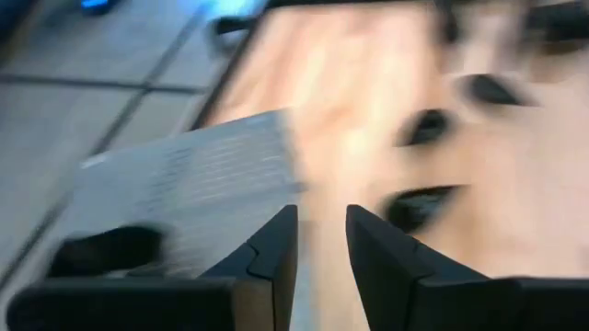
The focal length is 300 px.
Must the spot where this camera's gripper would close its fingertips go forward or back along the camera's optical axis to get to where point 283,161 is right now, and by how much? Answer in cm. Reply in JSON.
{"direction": "forward", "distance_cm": 13.9}

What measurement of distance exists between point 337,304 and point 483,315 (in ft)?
0.95

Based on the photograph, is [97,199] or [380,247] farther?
[97,199]

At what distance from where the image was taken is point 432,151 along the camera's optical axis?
0.38 meters

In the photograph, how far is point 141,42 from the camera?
2514 millimetres

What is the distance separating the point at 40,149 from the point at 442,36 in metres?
2.48

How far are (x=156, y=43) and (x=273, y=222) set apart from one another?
9.284ft

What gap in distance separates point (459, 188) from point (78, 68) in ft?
10.10

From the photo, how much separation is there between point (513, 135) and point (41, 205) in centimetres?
221.1

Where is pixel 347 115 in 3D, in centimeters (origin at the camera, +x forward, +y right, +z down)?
(44.0, 7.5, -7.8)

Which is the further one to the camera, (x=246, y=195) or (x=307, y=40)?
(x=307, y=40)

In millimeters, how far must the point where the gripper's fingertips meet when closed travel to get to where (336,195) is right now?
266

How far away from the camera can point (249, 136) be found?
271mm

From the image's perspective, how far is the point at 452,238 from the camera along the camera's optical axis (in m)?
0.32

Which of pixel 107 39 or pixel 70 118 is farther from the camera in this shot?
pixel 107 39

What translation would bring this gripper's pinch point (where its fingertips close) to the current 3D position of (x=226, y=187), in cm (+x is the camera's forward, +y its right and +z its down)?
(13.6, -6.8, -0.4)

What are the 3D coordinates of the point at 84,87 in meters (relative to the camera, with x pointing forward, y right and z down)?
(2.309, -1.663, -0.633)

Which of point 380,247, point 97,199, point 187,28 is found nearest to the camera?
point 380,247

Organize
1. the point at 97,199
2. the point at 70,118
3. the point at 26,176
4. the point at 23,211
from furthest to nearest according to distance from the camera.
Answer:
1. the point at 70,118
2. the point at 26,176
3. the point at 23,211
4. the point at 97,199

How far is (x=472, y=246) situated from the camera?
1.009 feet

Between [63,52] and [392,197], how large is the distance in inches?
134.75

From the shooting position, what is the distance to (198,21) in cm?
251.2

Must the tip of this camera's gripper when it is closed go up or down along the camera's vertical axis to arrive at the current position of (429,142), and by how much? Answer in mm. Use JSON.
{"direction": "up", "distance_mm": 53}

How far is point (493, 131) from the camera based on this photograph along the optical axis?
14.73 inches

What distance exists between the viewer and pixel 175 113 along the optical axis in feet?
6.25

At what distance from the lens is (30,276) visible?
1.46 metres

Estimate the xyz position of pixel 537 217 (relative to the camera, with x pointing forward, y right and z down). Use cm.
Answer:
(30.9, 25.3, 5.1)
